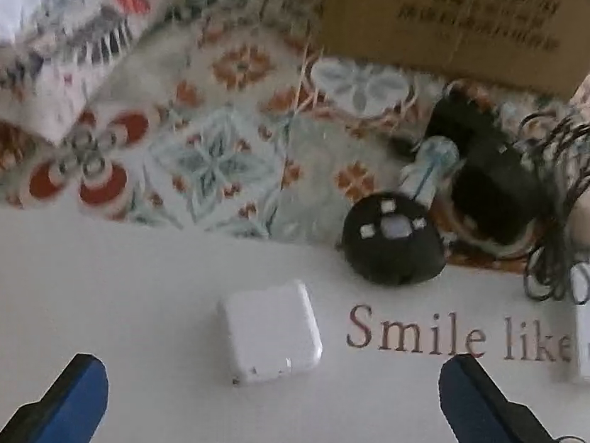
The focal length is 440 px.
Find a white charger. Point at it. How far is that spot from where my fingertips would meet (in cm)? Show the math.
Where the fingertips would meet: pixel (272, 352), depth ≈ 13.1 cm
White charger: pixel (271, 324), depth ≈ 20.0 cm
Ahead = object depth - fingertip depth = 20.0 - 13.1 = 6.9 cm
Right of the fingertips ≈ 0.0 cm
Down from the fingertips ≈ 0.5 cm
Distance = √(ahead² + right² + down²) = √(6.9² + 0.0² + 0.5²) = 6.9 cm
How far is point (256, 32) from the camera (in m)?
0.349
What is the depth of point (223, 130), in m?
0.292
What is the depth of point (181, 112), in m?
0.301
